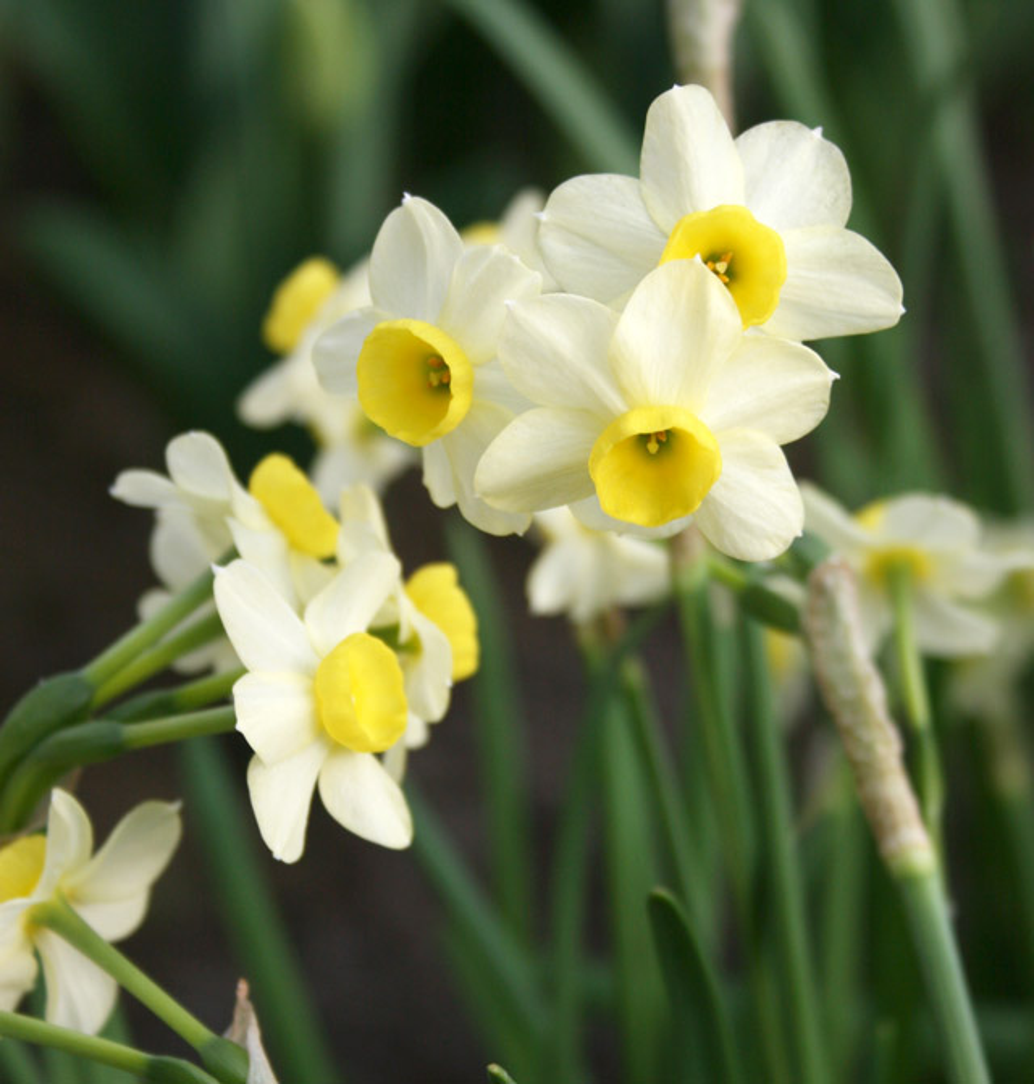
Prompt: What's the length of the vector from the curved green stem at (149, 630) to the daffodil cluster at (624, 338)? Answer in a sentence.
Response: Measured in 3D, the distance from the curved green stem at (149, 630) to the daffodil cluster at (624, 338) is 7.3 cm.

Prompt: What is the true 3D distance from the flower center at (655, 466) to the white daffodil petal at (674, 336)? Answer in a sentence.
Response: The white daffodil petal at (674, 336) lies at a distance from the flower center at (655, 466) of about 1.5 cm.

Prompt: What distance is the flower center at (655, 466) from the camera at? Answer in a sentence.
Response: The depth of the flower center at (655, 466) is 23.2 cm.

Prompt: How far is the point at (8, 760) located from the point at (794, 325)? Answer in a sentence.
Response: The distance separating the point at (8, 760) and the point at (794, 325) is roughly 10.5 cm.

